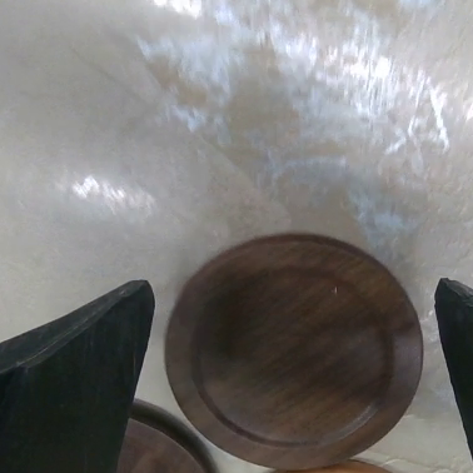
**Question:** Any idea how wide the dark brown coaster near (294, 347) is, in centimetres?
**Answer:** 9.0 cm

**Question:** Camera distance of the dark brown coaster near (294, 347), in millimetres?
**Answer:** 171 mm

